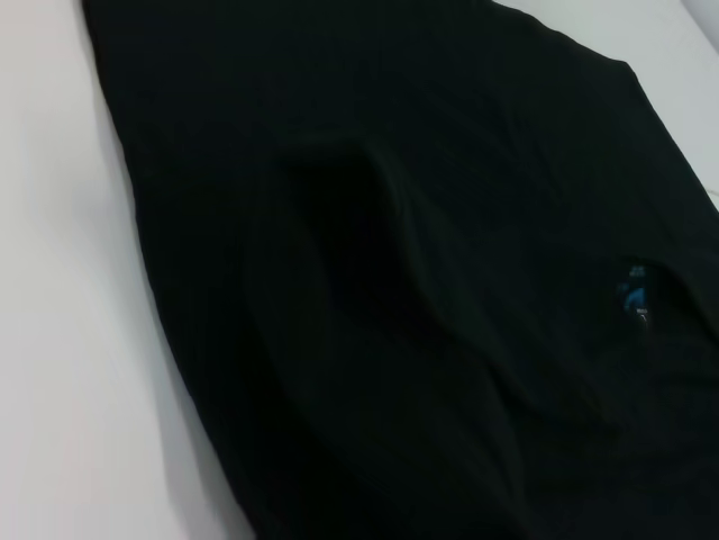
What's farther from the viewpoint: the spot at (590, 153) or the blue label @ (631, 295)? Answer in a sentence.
The farther one is the spot at (590, 153).

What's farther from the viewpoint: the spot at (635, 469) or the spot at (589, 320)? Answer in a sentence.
The farther one is the spot at (589, 320).

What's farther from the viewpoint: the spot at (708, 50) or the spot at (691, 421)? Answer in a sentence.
The farther one is the spot at (708, 50).

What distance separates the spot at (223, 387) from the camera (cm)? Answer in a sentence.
I'd say 21.2 cm.

